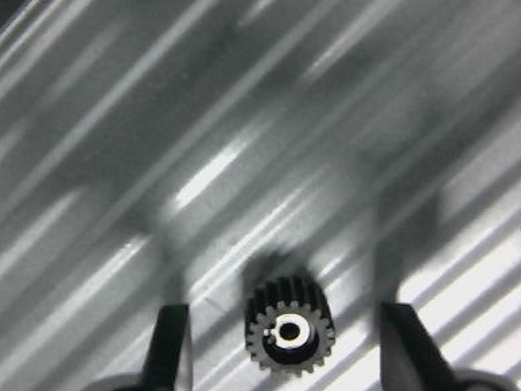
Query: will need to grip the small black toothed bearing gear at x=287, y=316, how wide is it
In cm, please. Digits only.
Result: 2.1
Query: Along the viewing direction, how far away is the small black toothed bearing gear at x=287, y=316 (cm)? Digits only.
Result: 14.8
